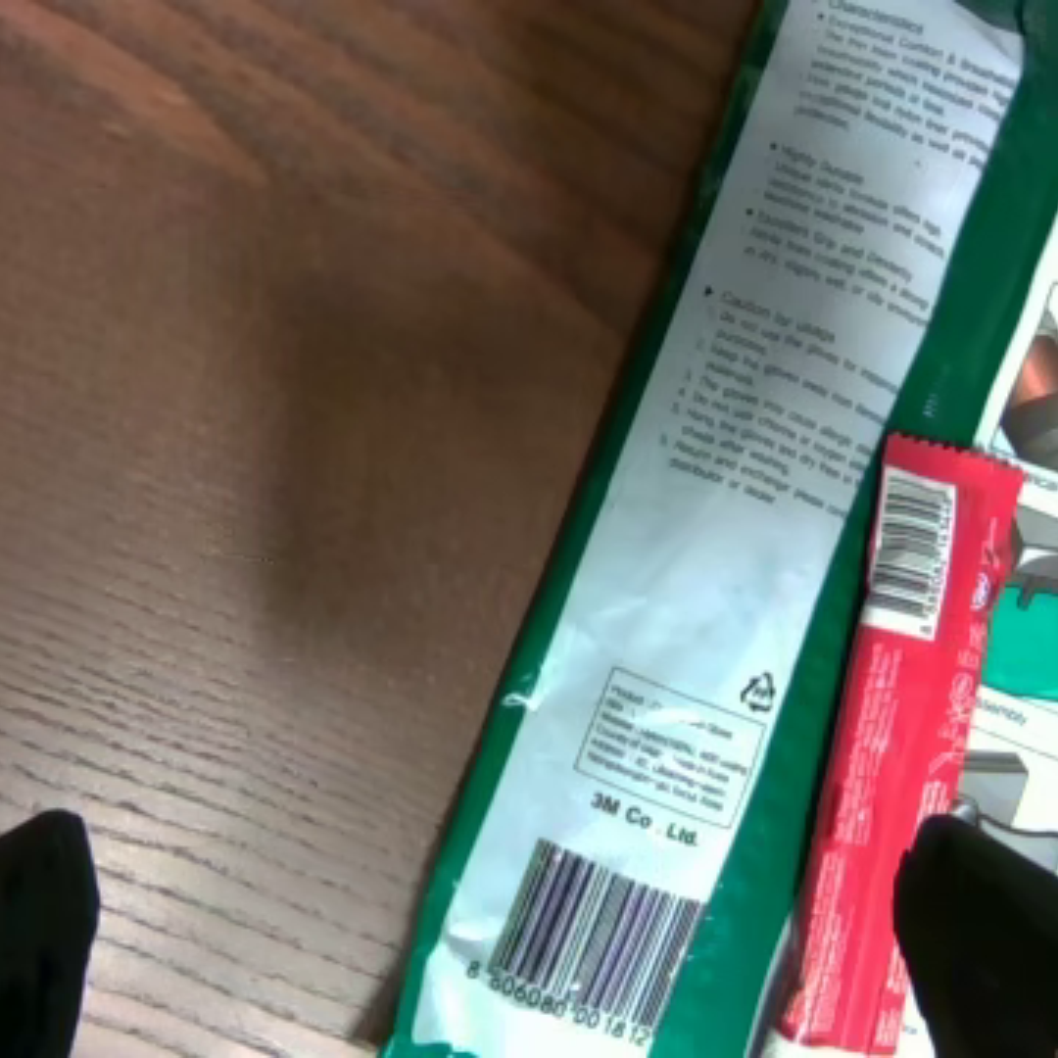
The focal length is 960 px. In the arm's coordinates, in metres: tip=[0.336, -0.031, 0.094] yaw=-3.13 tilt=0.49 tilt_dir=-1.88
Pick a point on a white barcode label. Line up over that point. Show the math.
White barcode label: pixel (915, 498)
Spot straight below the gripper: (403, 695)
Offset right in the image ≈ 0.102 m
Offset up in the image ≈ 0.042 m
Image right, in the arm's axes = (cos(yaw), sin(yaw)) = (cos(-3.13), sin(-3.13)) = (-1.000, -0.012)
Image up, in the arm's axes = (-sin(yaw), cos(yaw)) = (0.012, -1.000)
Move = offset right × image right + offset up × image up = 0.102 × (-1.000, -0.012) + 0.042 × (0.012, -1.000) = (-0.101, -0.043) m
Goal = tip + move = (0.336, -0.031) + (-0.101, -0.043) = (0.235, -0.074) m
Length of the move = √((-0.101)² + (-0.043)²) = 0.110 m
Lined up already (within 0.02 m)? 0.110 ≥ 0.02, so no
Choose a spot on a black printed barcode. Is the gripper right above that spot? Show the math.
Black printed barcode: pixel (595, 936)
Spot straight below the gripper: (403, 695)
Offset right in the image ≈ 0.037 m
Offset up in the image ≈ -0.046 m
Image right, in the arm's axes = (cos(yaw), sin(yaw)) = (cos(-3.13), sin(-3.13)) = (-1.000, -0.012)
Image up, in the arm's axes = (-sin(yaw), cos(yaw)) = (0.012, -1.000)
Move = offset right × image right + offset up × image up = 0.037 × (-1.000, -0.012) + (-0.046) × (0.012, -1.000) = (-0.038, 0.046) m
Goal = tip + move = (0.336, -0.031) + (-0.038, 0.046) = (0.298, 0.015) m
Length of the move = √((-0.038)² + 0.046²) = 0.060 m
Lined up (within 0.02 m)? 0.060 ≥ 0.02, so no
